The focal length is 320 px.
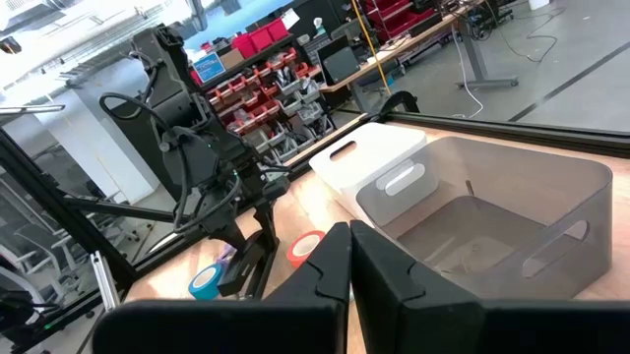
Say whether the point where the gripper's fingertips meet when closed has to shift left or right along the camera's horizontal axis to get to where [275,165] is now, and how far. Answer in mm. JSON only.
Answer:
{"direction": "left", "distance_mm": 112}

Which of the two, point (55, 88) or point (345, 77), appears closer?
point (345, 77)

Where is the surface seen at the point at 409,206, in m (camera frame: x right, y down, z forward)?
(0.120, 0.037, 0.411)

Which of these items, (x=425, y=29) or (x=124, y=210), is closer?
(x=124, y=210)

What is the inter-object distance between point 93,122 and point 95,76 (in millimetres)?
627

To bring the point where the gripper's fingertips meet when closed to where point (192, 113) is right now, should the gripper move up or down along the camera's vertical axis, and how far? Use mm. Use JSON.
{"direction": "up", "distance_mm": 110}

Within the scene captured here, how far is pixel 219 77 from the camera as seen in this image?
221.9 cm

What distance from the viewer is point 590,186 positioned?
237 mm

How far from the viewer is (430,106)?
3288 millimetres

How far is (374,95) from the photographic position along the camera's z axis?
394.9 cm

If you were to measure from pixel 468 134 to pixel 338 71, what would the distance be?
193.6 cm

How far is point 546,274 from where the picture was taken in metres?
0.217

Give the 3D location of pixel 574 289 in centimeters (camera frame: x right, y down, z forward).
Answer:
(19.1, 8.2, 23.3)

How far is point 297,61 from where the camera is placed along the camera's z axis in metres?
2.365

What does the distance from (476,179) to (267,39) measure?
218.6 cm

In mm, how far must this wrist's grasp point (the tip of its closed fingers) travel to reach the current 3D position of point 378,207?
290

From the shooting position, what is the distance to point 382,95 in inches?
156.13

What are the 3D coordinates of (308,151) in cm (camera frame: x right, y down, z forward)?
(-2.0, -7.2, 85.5)

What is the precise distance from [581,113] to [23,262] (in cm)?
515.6

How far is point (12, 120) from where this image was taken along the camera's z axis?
4.070 m

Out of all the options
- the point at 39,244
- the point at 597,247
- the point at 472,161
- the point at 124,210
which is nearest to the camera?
the point at 597,247

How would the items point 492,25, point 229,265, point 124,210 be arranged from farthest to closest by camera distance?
1. point 492,25
2. point 124,210
3. point 229,265

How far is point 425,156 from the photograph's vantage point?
0.393 m

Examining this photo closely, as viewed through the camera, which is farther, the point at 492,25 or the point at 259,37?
the point at 492,25

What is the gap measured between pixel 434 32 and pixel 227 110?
1715 mm

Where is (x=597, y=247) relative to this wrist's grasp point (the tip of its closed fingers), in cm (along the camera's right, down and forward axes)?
(19.0, 3.0, 11.5)

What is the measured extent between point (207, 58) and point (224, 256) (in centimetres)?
195.7
